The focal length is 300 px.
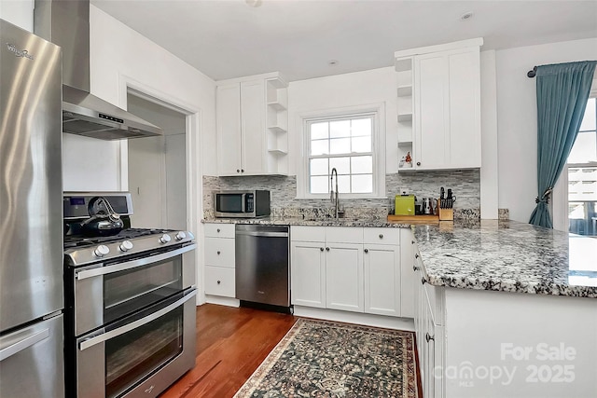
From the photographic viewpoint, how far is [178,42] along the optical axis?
2707 millimetres

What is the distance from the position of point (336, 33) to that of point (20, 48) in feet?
7.04

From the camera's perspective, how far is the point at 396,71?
3195 mm

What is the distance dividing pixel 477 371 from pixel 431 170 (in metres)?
2.32

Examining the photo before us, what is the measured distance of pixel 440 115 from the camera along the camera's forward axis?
2811 millimetres

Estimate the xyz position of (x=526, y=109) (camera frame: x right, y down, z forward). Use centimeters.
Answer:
(217, -85, 288)

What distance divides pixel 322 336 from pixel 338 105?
242 centimetres

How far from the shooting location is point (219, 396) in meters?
1.77

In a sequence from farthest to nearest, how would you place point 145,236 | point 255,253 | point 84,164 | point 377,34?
point 255,253
point 377,34
point 84,164
point 145,236

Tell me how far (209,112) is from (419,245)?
289cm

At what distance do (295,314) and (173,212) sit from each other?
8.10ft

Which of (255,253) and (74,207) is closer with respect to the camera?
(74,207)

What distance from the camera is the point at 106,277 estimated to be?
4.77 feet

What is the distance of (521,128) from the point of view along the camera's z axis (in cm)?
289

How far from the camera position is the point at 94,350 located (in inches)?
54.7

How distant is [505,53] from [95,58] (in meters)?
3.57

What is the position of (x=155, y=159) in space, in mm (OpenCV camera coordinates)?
(-2132, -583, 4512)

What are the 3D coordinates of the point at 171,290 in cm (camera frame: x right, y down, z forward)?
(-78, 56, 185)

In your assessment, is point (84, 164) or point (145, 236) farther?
point (84, 164)

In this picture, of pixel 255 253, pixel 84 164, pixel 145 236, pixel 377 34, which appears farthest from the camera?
pixel 255 253

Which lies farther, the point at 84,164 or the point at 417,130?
the point at 417,130

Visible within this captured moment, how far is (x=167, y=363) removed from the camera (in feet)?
5.94

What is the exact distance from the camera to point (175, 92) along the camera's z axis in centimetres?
300
